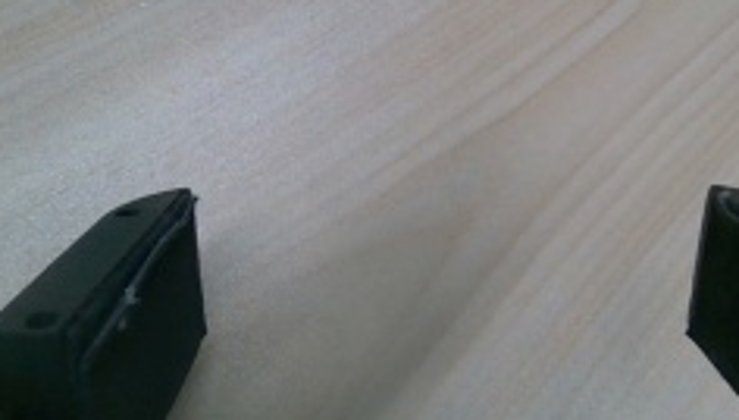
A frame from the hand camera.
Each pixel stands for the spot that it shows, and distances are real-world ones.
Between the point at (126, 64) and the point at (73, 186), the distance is 0.025 m.
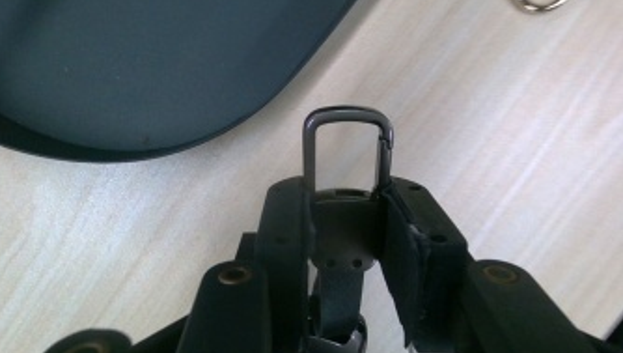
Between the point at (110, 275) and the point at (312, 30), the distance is 0.119 m.
